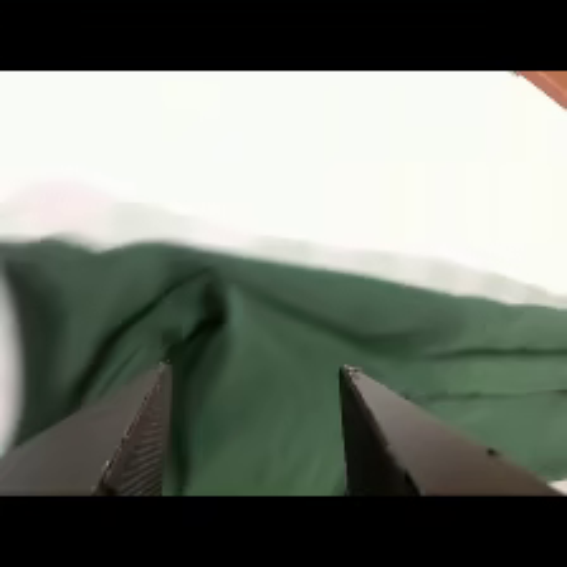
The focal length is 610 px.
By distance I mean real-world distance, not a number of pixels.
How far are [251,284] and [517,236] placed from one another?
26.9cm

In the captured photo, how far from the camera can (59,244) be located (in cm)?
23.0

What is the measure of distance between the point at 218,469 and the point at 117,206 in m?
0.146

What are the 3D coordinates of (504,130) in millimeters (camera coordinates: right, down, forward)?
(167, -113, 421)

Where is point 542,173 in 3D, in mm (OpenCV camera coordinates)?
(216, -93, 472)

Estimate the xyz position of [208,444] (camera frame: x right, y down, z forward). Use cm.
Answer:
(-2.7, 7.5, 30.0)

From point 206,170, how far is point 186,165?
0.036 ft

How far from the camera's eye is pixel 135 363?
26.2cm

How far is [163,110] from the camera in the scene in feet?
0.794

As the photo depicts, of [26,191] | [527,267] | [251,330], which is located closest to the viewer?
[26,191]

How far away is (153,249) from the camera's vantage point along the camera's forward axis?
0.257 metres

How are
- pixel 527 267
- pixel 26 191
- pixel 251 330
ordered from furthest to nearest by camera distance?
pixel 527 267 > pixel 251 330 > pixel 26 191

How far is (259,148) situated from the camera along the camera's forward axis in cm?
28.0

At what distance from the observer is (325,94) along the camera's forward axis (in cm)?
29.7

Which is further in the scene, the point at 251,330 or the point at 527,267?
the point at 527,267

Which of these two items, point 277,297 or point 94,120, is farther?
point 277,297

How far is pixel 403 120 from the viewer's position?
1.123 ft

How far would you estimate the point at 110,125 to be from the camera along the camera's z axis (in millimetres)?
229

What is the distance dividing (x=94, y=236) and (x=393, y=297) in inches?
7.62

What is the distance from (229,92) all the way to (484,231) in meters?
0.250

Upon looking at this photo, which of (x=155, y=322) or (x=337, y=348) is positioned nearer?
(x=155, y=322)

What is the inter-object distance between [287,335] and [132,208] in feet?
0.370

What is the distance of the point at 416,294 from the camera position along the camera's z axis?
1.254 feet
